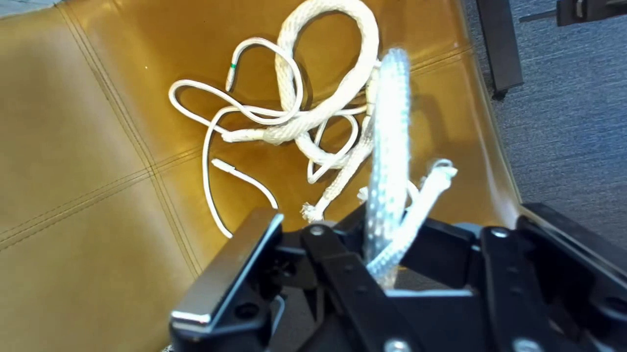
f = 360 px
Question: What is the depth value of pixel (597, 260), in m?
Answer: roughly 0.103 m

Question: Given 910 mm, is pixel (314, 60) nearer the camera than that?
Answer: yes

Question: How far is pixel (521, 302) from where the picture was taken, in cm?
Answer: roughly 8.1 cm

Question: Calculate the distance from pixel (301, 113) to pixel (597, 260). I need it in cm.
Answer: roughly 32.4 cm

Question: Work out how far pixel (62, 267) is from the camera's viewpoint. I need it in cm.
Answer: roughly 35.7 cm

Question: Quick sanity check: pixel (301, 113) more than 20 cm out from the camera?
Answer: yes

